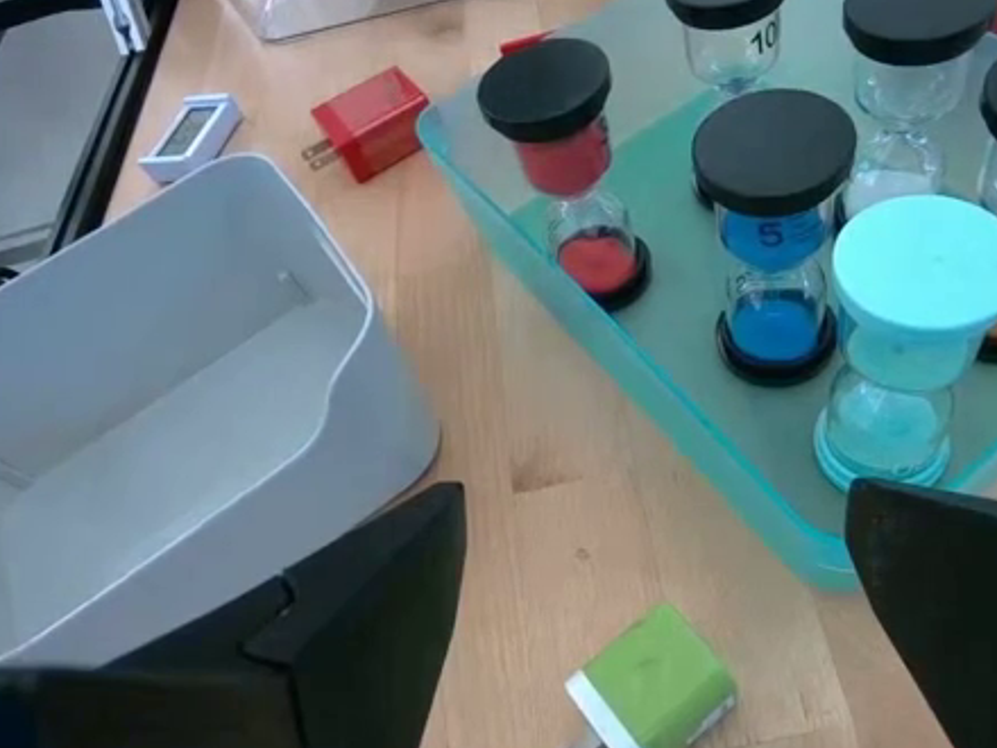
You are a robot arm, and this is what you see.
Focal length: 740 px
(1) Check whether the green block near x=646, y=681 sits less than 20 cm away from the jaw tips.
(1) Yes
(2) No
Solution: (1) Yes
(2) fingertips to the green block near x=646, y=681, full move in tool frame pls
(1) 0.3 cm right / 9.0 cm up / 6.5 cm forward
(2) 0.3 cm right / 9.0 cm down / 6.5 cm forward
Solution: (2) 0.3 cm right / 9.0 cm down / 6.5 cm forward
